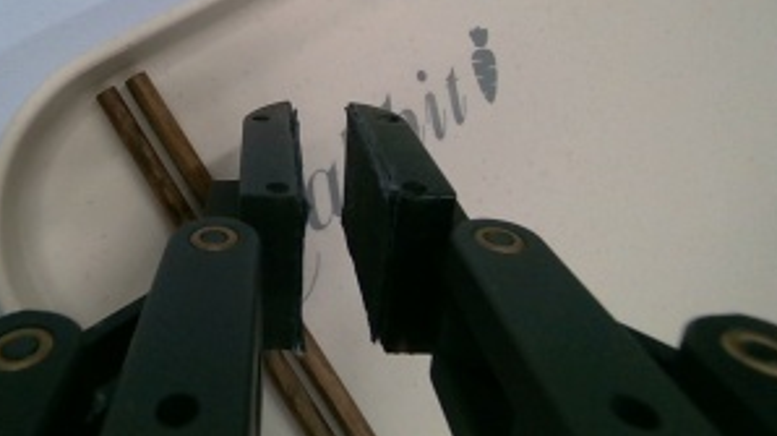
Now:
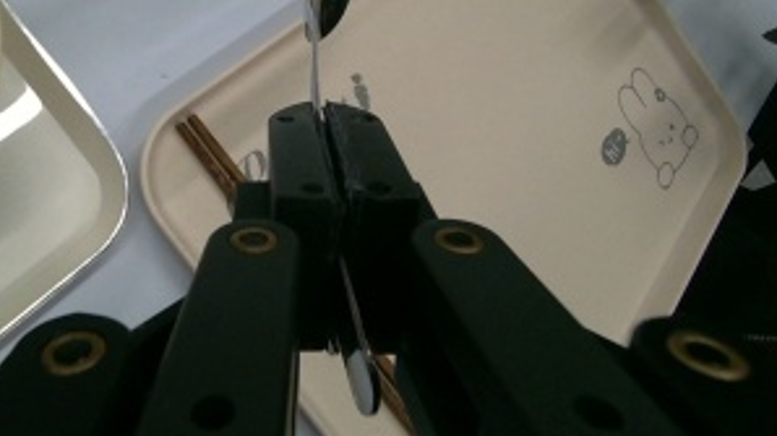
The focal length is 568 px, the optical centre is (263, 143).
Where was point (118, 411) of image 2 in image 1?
on the gripper
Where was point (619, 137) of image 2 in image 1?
out of view
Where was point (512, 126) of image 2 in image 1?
[718, 154]
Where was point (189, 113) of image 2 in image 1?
[131, 69]
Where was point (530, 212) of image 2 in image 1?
[729, 307]
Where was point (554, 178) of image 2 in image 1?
[770, 250]
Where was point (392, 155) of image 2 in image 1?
on the gripper
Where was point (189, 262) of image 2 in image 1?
hidden
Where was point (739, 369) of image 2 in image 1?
on the gripper
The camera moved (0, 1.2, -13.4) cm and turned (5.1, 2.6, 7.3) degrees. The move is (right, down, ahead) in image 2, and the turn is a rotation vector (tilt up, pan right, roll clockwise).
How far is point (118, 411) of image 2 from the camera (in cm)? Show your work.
In image 1: it moves with the camera, so can't triangulate
Depth by eye ≈ 5.5 cm
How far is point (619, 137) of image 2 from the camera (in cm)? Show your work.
In image 1: out of view, so can't triangulate
Depth by eye ≈ 36.8 cm
